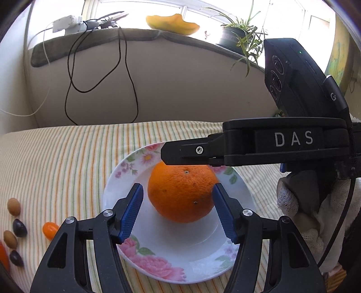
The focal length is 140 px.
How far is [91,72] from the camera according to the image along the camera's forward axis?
0.290 m

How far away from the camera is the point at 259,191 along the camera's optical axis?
205 millimetres

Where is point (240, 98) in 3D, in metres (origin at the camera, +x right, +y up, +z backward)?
(0.262, 0.220, -0.514)

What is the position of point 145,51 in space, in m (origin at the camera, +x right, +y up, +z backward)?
(-0.090, 0.274, -0.307)

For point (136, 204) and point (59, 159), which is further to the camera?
point (59, 159)

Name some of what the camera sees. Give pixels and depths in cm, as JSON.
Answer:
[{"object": "white floral plate", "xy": [158, 268], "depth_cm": 8.7}, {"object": "large orange", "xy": [182, 191], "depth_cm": 11.4}]

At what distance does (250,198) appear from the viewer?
156mm

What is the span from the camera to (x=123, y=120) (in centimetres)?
44.8

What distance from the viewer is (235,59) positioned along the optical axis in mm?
382

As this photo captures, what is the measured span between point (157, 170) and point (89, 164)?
0.117 metres

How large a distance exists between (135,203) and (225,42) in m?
0.573

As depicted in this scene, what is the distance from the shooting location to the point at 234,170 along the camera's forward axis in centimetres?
18.6

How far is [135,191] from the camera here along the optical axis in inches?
3.90

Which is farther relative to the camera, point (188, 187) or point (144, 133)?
point (144, 133)

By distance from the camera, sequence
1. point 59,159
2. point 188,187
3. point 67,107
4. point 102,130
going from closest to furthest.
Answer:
point 188,187 < point 59,159 < point 102,130 < point 67,107

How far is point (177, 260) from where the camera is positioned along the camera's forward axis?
102 mm

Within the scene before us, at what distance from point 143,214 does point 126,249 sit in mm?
50

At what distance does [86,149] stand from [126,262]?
173 millimetres
